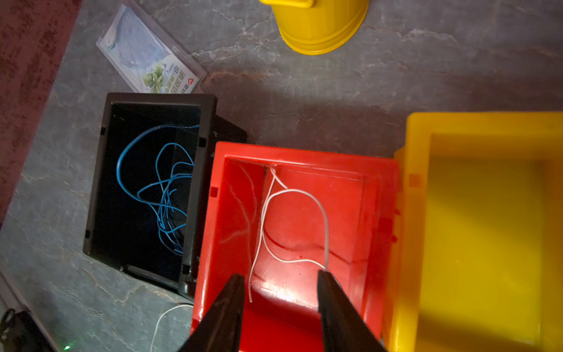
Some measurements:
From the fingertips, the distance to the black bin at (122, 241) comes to 198 millimetres.
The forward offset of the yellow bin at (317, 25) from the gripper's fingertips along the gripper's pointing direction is 139 millimetres.
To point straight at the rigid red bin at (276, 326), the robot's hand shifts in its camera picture down.
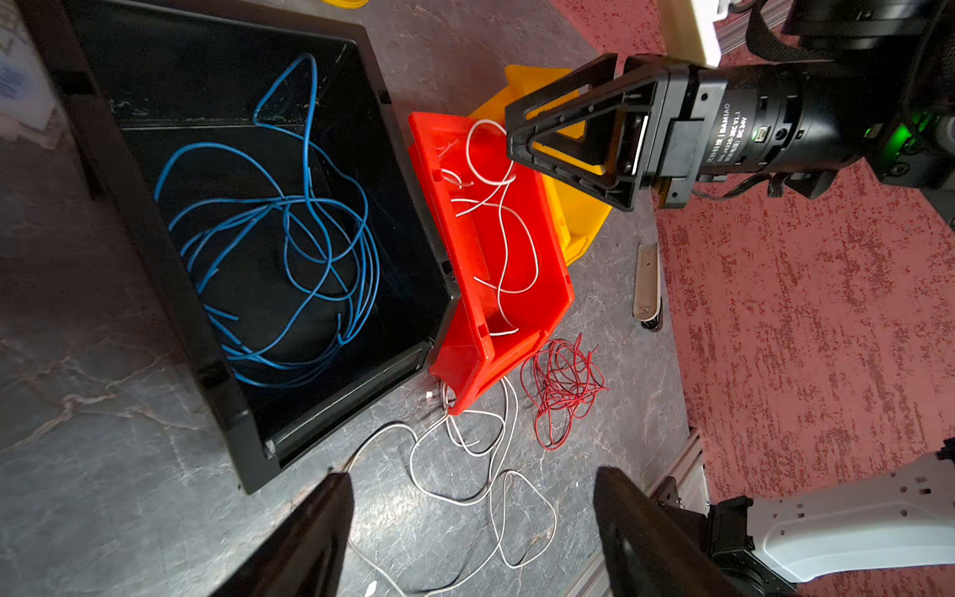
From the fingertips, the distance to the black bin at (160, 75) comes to 195 millimetres.
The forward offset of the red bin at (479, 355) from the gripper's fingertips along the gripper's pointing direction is 105 millimetres.
